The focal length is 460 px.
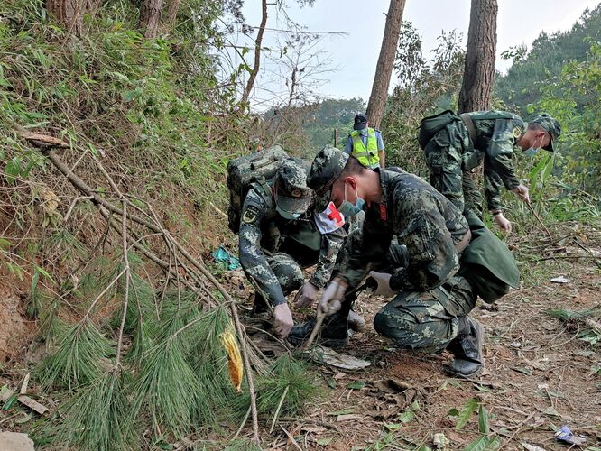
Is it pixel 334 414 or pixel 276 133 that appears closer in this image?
pixel 334 414

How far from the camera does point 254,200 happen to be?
2.88m

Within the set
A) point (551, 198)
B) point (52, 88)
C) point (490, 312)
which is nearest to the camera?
point (52, 88)

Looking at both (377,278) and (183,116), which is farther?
(183,116)

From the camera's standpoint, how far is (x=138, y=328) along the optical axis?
83.7 inches

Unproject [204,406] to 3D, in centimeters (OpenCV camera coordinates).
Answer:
(-41, 76, 198)

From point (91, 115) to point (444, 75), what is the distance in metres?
8.01

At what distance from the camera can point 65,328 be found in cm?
238

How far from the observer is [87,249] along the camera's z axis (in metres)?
2.93

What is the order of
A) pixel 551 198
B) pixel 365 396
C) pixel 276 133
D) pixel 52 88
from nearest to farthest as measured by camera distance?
pixel 365 396 < pixel 52 88 < pixel 551 198 < pixel 276 133

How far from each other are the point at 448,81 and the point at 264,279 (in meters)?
8.10

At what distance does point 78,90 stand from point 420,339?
8.78 feet

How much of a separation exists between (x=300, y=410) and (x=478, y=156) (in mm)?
2761

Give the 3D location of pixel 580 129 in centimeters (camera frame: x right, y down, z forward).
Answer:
(504, -173, 828)

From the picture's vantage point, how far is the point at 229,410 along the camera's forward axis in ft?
6.64

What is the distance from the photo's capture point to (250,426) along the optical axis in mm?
2040

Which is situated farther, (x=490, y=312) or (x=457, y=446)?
(x=490, y=312)

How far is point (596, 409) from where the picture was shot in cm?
225

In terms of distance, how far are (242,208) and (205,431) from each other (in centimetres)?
141

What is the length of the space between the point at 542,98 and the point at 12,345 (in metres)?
9.84

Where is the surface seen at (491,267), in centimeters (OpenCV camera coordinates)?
(102, 22, 247)

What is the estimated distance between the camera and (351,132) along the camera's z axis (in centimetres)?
561

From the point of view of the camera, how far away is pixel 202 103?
5.02 meters
